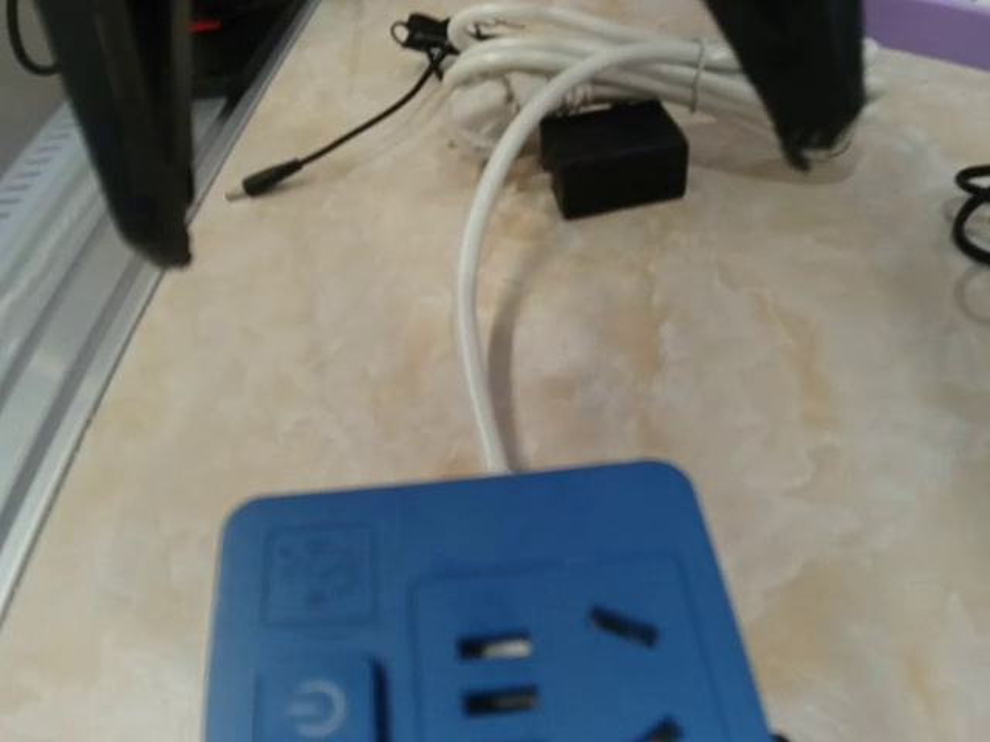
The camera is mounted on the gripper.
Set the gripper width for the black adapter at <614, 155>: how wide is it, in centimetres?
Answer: 5.3cm
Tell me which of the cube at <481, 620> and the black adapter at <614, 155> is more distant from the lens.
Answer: the black adapter
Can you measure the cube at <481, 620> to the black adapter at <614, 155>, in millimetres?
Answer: 226mm
